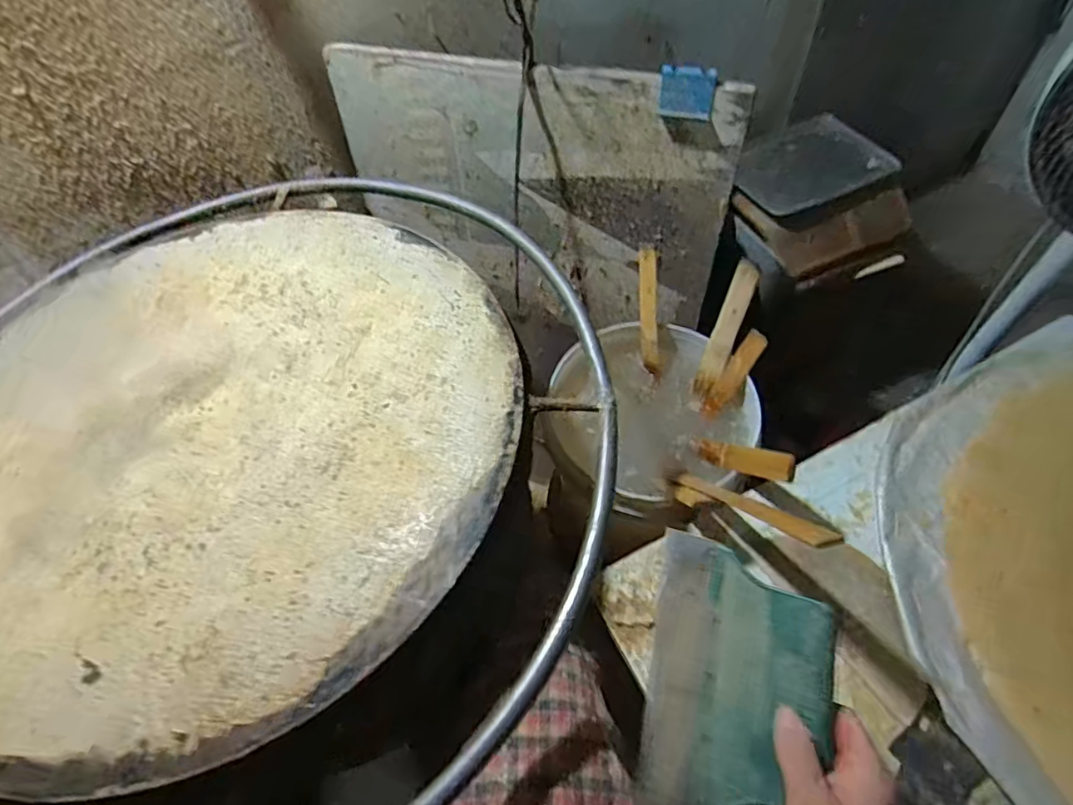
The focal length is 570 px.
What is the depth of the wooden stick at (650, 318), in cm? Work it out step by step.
Endpoints: (646, 246), (650, 372)
Physical size ≈ 18.3 cm
Size in the image = sqrt((650 - 646)^2 + (372 - 246)^2) = 126 px
Depth = focal length * physical size / size in the image = 570 * 18.3 / 126 = 82.8 cm
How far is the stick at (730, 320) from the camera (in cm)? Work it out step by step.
Endpoints: (752, 264), (700, 398)
Physical size ≈ 20.0 cm
Size in the image = sqrt((752 - 700)^2 + (398 - 264)^2) = 144 px
Depth = focal length * physical size / size in the image = 570 * 20.0 / 144 = 79.2 cm
